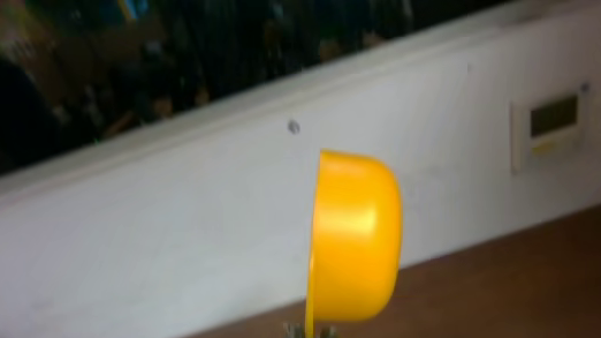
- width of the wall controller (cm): 12.7
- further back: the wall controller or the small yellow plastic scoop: wall controller
